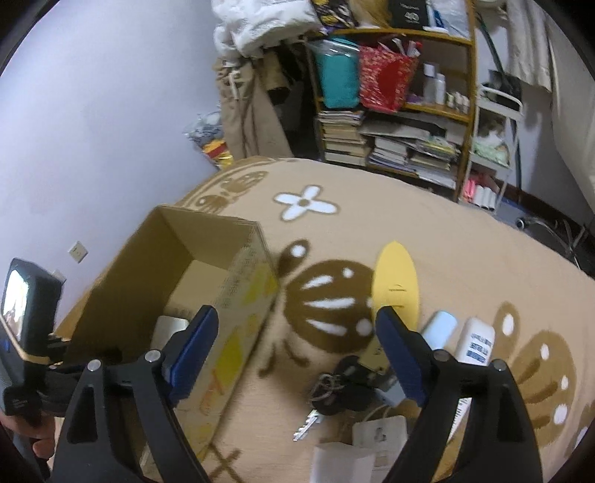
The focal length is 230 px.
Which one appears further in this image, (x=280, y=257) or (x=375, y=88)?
(x=375, y=88)

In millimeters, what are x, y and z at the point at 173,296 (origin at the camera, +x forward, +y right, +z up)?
(281, -170, -69)

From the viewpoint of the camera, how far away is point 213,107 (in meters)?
1.076

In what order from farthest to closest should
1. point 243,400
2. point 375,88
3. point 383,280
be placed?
1. point 375,88
2. point 383,280
3. point 243,400

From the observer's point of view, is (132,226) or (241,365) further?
(132,226)

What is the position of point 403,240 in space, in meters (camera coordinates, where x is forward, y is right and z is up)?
(0.288, 0.146, 0.009)

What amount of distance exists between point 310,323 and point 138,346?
0.226 metres

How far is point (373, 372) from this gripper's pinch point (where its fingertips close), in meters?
0.117

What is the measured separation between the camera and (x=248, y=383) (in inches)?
8.16

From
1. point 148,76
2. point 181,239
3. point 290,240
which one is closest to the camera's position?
point 181,239

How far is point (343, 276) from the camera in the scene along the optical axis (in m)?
0.267

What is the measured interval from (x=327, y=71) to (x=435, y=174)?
0.643m

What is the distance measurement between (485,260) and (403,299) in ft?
0.497

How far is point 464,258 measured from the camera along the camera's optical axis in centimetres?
25.0

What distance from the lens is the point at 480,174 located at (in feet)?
2.594

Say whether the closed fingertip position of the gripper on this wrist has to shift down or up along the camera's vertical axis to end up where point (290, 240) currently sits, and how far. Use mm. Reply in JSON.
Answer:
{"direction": "up", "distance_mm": 45}

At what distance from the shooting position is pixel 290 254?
30.2 centimetres

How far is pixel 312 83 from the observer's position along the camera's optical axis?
0.835m

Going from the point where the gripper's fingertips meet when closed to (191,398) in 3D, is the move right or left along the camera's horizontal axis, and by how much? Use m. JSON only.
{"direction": "left", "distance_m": 0.081}

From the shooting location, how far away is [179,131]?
1006mm

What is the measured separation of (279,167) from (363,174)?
7.33 inches

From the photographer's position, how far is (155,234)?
0.239m

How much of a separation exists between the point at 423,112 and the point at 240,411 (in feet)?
3.504

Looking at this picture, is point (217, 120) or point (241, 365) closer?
point (241, 365)

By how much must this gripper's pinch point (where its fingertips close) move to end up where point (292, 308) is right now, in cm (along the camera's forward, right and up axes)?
(12.6, -0.5, -3.3)

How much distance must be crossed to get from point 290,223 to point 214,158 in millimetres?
984

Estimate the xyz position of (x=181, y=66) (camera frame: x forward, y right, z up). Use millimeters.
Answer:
(814, -607, 957)
